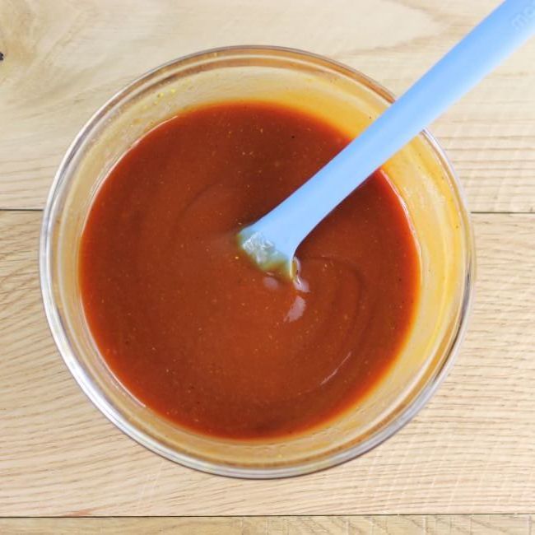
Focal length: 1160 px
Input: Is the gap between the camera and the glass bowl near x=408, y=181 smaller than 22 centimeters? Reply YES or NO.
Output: NO
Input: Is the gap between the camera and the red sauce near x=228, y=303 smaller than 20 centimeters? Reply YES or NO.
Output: NO
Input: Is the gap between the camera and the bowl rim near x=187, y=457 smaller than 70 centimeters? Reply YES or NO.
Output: YES
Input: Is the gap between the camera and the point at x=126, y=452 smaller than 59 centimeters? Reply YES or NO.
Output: YES
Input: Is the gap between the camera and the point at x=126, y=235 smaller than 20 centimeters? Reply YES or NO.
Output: NO
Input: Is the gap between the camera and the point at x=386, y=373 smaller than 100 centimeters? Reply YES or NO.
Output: YES
